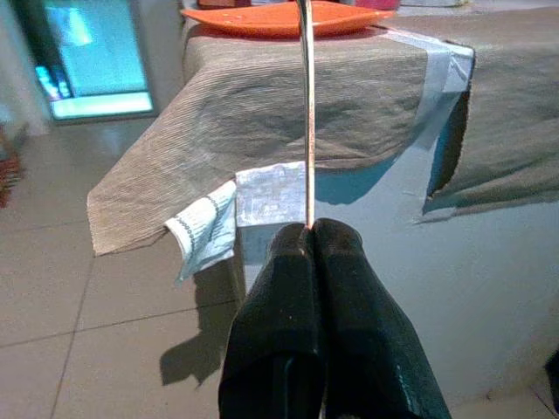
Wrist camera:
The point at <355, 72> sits 27cm from the camera.
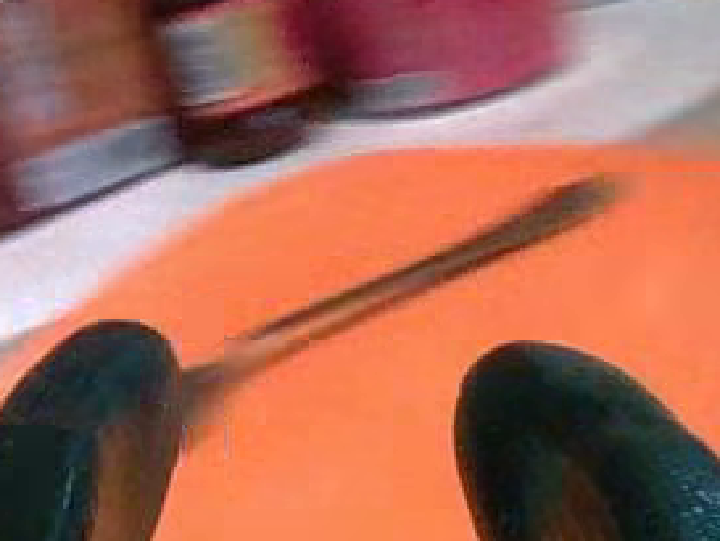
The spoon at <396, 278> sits 28cm from the camera.
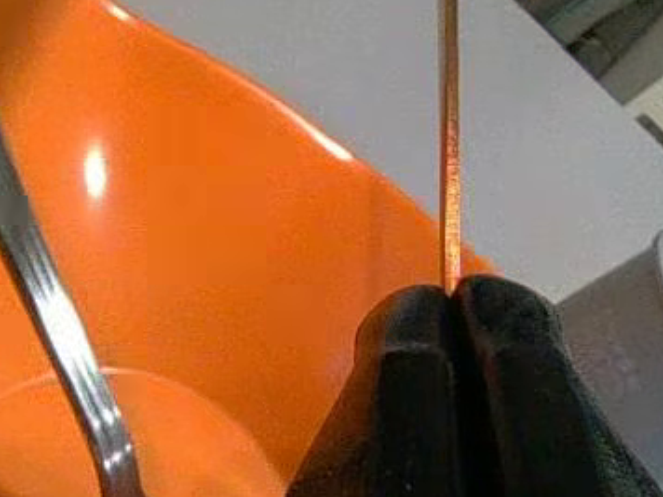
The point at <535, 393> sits 7cm from the camera.
